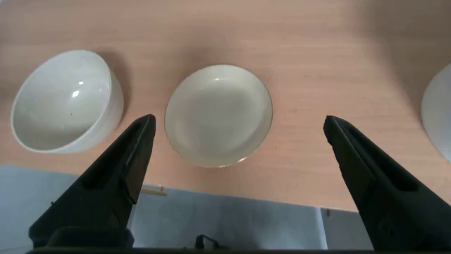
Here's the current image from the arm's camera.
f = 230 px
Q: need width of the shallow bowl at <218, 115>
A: approximately 5.8 in
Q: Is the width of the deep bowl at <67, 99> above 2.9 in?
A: yes
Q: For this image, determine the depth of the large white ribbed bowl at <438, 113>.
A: approximately 9.8 in
